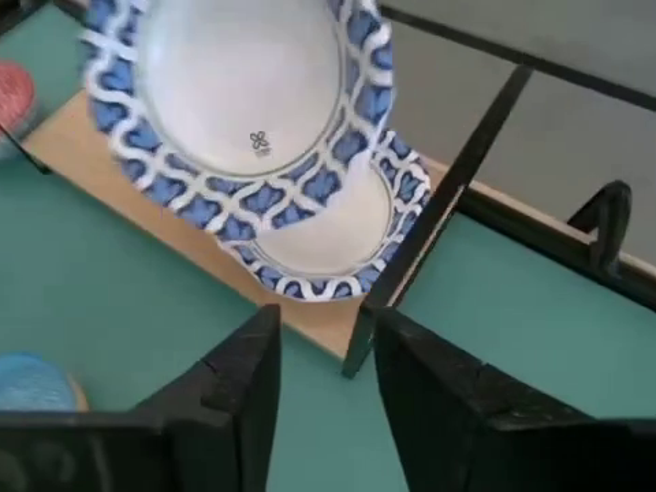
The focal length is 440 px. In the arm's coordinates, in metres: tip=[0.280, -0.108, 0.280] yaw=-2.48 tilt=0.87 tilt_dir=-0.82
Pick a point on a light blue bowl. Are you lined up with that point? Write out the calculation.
Light blue bowl: at (14, 383)
Going straight down, the gripper lands at: (337, 441)
Error right in the image ≈ -0.273 m
Error up in the image ≈ 0.043 m
Image right, in the arm's axes = (cos(yaw), sin(yaw)) = (cos(-2.48), sin(-2.48)) = (-0.789, -0.614)
Image up, in the arm's axes = (-sin(yaw), cos(yaw)) = (0.614, -0.789)
Move = error right · image right + error up · image up = -0.273 · (-0.789, -0.614) + 0.043 · (0.614, -0.789) = (0.242, 0.134) m
Target = tip + move = (0.280, -0.108) + (0.242, 0.134) = (0.522, 0.026) m
Distance to move = √(0.242² + 0.134²) = 0.277 m
Lined up (within 0.02 m)? 0.277 ≥ 0.02, so no
